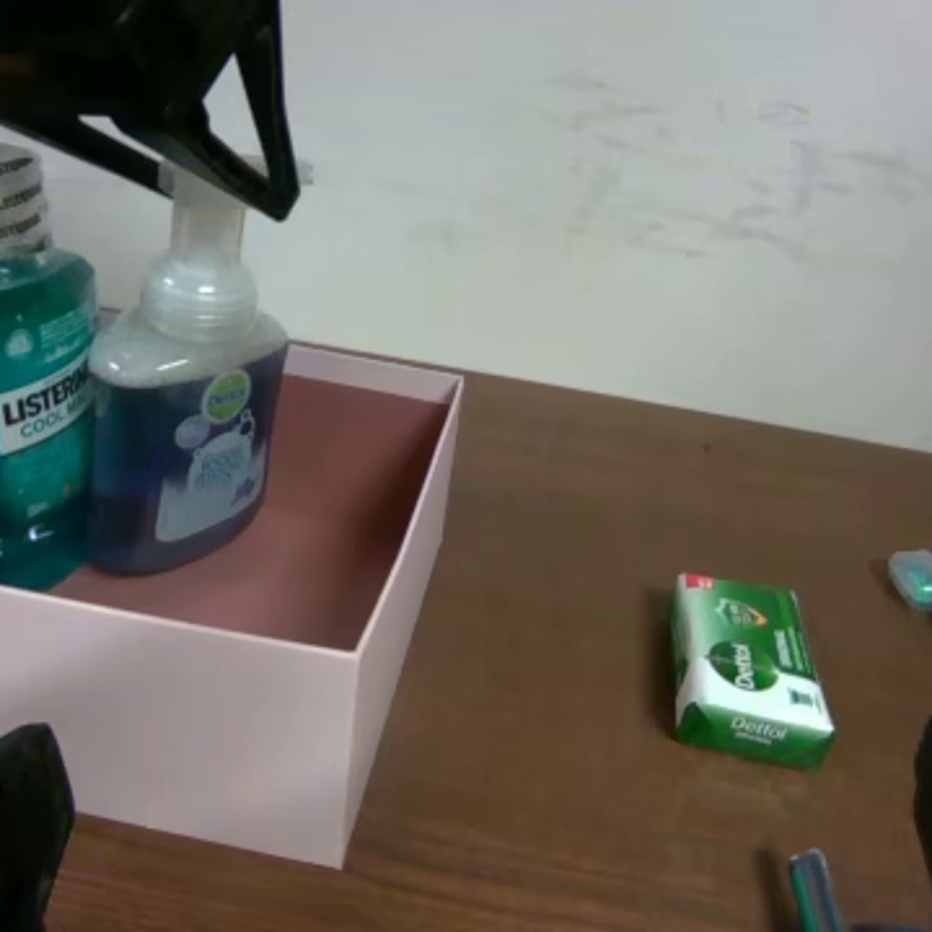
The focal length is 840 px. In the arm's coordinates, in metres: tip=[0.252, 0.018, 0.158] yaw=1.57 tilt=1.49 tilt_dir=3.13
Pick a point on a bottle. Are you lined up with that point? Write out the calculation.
Bottle: pixel (3, 311)
Where the gripper would land if it went straight down: below the picture
Gap right in the picture ≈ -0.160 m
Gap up in the picture ≈ 0.211 m
Picture right, in the arm's axes = (cos(yaw), sin(yaw)) = (cos(1.57), sin(1.57)) = (0.001, 1.000)
Picture up, in the arm's axes = (-sin(yaw), cos(yaw)) = (-1.000, 0.001)
Move = gap right * picture right + gap up * picture up = -0.160 * (0.001, 1.000) + 0.211 * (-1.000, 0.001) = (-0.211, -0.160) m
New position = tip + move = (0.252, 0.018) + (-0.211, -0.160) = (0.041, -0.142) m
Distance to move = sqrt((-0.211)^2 + (-0.160)^2) = 0.265 m
Lined up (within 0.02 m)? 0.265 >= 0.02, so no
